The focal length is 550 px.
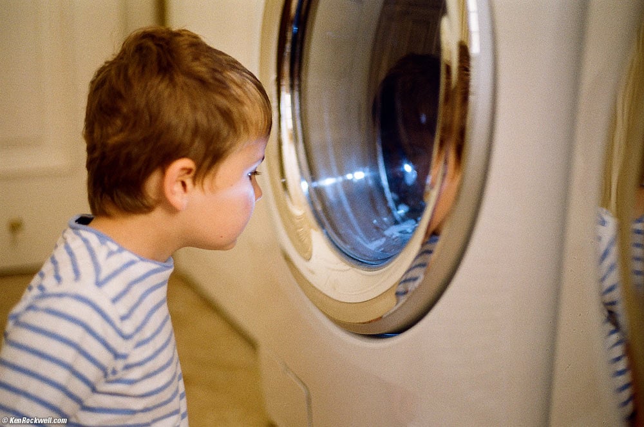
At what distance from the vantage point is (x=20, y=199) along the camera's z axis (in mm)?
1830

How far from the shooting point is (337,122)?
2.71ft

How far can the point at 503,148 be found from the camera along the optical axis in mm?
472

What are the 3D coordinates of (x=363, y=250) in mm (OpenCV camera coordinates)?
(56, 49, 740)

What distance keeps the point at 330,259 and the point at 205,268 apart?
1.04 meters

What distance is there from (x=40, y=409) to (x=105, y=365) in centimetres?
7

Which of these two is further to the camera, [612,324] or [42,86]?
[42,86]

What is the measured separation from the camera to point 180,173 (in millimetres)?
599

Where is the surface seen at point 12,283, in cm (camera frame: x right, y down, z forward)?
(-99, 22, 177)

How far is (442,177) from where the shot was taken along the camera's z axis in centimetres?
51

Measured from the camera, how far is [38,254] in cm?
187

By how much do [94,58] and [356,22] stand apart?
51.4 inches

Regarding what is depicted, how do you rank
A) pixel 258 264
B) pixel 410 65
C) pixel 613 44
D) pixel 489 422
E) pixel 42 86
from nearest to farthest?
1. pixel 613 44
2. pixel 489 422
3. pixel 410 65
4. pixel 258 264
5. pixel 42 86

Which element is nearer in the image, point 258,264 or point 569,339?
point 569,339

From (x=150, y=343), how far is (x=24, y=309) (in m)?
0.13

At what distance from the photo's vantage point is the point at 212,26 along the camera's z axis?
1304 mm

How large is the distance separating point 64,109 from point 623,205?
1.80m

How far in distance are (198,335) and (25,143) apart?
0.90 metres

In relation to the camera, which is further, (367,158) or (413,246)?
(367,158)

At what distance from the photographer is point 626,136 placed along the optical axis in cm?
37

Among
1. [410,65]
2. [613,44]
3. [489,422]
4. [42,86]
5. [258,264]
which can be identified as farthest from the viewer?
[42,86]

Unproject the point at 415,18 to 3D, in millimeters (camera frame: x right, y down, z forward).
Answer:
(123, -257, 732)

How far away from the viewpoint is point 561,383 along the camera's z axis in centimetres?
46
